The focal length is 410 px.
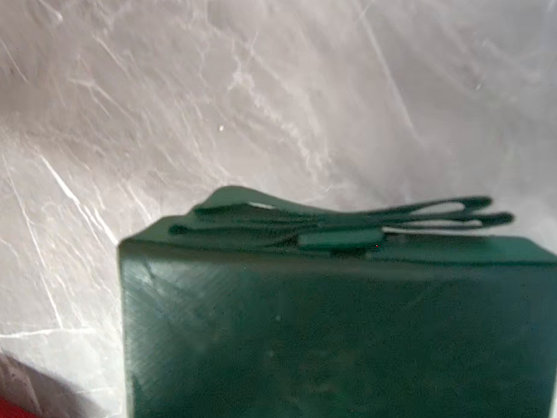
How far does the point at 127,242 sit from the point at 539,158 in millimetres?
153

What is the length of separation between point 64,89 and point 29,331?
0.417 ft

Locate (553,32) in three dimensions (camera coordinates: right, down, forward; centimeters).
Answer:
(10.8, -6.4, 14.5)

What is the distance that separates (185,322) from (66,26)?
19.6 cm

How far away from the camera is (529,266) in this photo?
0.220 feet

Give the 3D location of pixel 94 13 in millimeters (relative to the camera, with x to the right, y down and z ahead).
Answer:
(-87, -89, 213)

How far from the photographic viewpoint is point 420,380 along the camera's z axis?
2.81 inches

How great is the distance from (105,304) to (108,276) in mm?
14

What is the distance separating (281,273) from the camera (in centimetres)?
7.3

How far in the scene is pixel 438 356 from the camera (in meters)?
0.07

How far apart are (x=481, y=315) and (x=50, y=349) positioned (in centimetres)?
24.5

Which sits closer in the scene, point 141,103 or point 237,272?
point 237,272

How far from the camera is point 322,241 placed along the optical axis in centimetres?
7.6

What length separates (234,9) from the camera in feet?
0.62

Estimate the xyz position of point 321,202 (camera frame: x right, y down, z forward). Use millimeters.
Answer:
(21, -3, 184)

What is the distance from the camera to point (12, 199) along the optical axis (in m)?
0.24

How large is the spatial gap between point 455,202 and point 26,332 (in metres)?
0.24

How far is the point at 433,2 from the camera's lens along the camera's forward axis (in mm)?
159

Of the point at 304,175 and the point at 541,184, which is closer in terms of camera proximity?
the point at 541,184

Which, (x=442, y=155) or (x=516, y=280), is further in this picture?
(x=442, y=155)

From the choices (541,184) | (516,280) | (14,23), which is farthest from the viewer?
(14,23)

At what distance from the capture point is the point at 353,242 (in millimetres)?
75

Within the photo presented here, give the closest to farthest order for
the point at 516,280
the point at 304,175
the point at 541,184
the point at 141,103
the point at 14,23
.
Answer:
1. the point at 516,280
2. the point at 541,184
3. the point at 304,175
4. the point at 141,103
5. the point at 14,23
